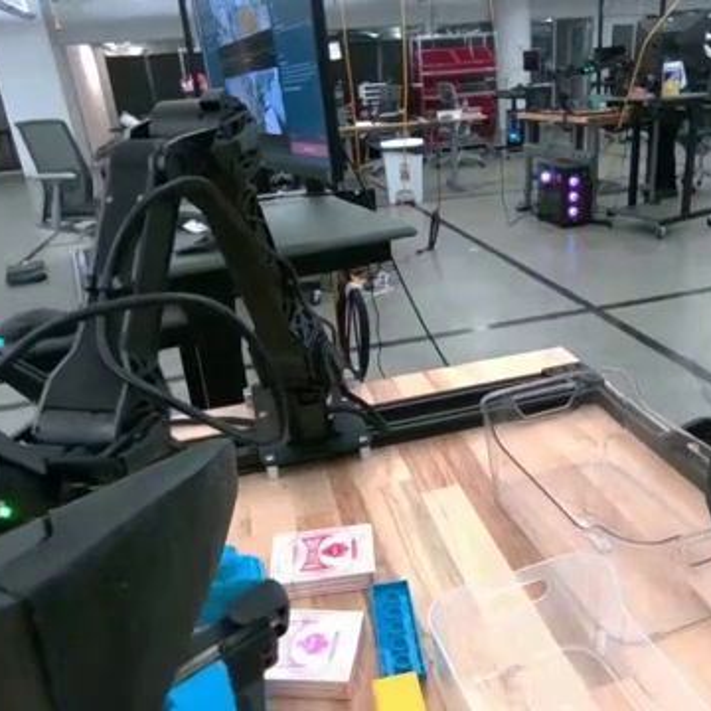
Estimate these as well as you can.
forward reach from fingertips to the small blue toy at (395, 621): 30.8 centimeters
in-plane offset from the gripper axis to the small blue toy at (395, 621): left: 2.6 centimeters, then down: 31.8 centimeters
